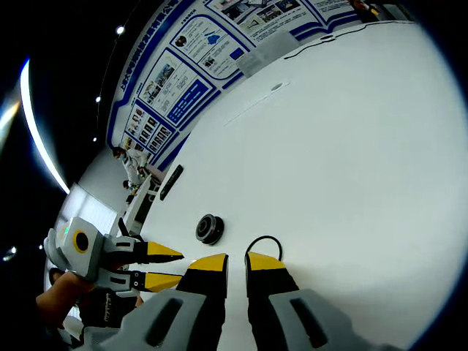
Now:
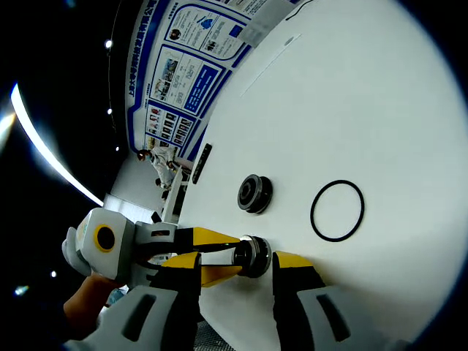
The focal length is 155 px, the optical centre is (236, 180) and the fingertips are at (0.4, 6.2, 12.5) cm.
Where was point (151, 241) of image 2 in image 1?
[116, 250]
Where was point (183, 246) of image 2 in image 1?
[140, 255]
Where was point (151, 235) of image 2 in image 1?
[115, 246]
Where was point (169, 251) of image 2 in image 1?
[132, 261]
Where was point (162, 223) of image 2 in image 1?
[125, 237]
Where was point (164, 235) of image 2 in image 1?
[125, 246]
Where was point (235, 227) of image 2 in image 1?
[190, 247]
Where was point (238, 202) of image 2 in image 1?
[196, 233]
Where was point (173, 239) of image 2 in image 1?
[132, 249]
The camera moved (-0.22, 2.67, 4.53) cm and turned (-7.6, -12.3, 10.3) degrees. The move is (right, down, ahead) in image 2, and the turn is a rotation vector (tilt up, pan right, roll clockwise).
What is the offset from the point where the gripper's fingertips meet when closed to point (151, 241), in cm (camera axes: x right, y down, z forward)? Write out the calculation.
Match in image 1: (116, 250)
Lens distortion: too large to triangulate
Depth ≈ 13.9 cm
Right of the camera ≈ -9.2 cm
Down from the camera ≈ 6.5 cm
From the fingertips = (right, down, depth) - fingertips = (-9.2, 6.5, 13.9) - (0.4, 6.2, 12.5) = (-9.6, 0.3, 1.4) cm
Between the fingers? no
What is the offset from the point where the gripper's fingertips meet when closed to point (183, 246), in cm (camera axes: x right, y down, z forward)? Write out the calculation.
Match in image 1: (140, 255)
Lens distortion: too large to triangulate
Depth ≈ 13.8 cm
Right of the camera ≈ -5.4 cm
Down from the camera ≈ 6.6 cm
From the fingertips = (right, down, depth) - fingertips = (-5.4, 6.6, 13.8) - (0.4, 6.2, 12.5) = (-5.8, 0.4, 1.3) cm
Between the fingers? no
